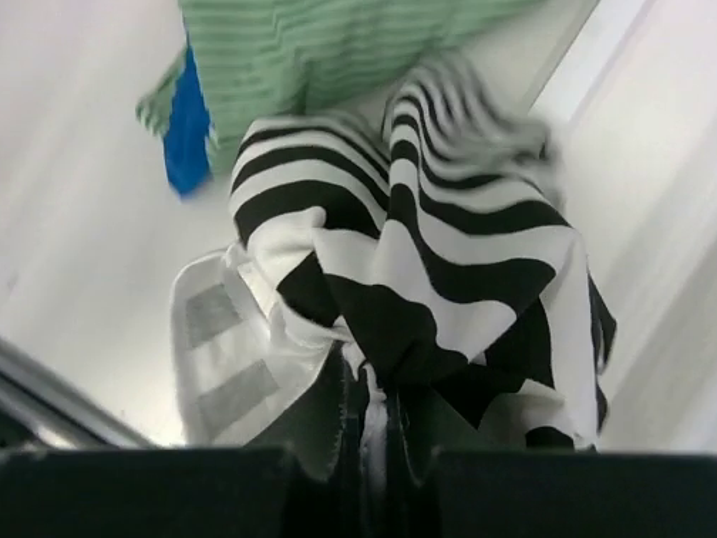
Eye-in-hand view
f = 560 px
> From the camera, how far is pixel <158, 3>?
roughly 47.0 centimeters
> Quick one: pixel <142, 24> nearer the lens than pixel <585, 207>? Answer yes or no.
no
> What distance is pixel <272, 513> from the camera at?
roughly 4.2 centimeters
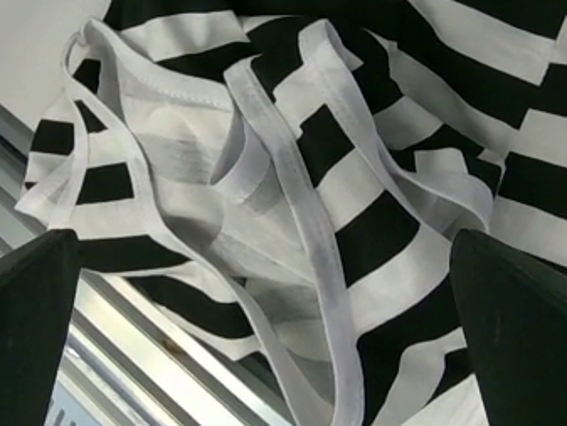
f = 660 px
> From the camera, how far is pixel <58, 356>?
roughly 13.9 centimeters
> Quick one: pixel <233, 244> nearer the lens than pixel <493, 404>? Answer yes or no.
no
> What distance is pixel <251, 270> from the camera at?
roughly 30.2 centimeters
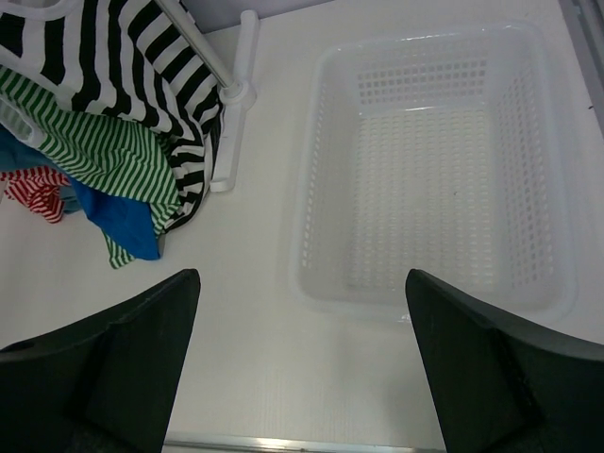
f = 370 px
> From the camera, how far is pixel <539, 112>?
roughly 37.7 centimeters
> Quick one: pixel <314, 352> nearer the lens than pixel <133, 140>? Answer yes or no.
yes
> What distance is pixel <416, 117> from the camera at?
roughly 52.3 centimeters
